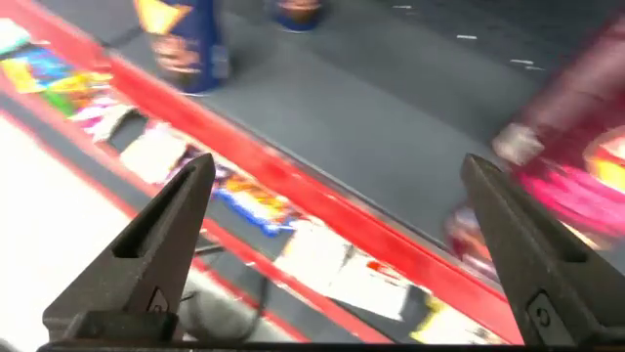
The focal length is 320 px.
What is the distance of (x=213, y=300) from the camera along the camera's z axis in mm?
1057

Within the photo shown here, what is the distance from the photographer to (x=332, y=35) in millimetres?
402

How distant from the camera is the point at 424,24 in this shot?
43.7 cm

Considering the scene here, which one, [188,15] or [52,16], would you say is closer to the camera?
[188,15]

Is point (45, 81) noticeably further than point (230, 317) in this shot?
No

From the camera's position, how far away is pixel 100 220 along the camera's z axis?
1.137 m

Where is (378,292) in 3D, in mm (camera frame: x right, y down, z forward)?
(135, 222, 642)

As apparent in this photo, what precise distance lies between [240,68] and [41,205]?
1221 millimetres

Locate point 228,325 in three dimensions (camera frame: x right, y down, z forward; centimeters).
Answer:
(-26.7, 45.9, 103.2)

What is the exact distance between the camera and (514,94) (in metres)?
0.384

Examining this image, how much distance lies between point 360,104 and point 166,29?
0.198 meters

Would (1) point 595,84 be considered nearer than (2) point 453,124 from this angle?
Yes

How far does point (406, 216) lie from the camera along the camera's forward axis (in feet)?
0.926

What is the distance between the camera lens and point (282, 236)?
27.23 inches

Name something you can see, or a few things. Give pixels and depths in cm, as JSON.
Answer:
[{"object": "navy can", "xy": [186, 40], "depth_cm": 26.9}, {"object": "maroon can", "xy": [576, 176], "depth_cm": 15.7}]

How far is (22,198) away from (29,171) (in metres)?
0.107

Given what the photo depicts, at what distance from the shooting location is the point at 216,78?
0.321 m

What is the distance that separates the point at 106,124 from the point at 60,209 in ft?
2.016
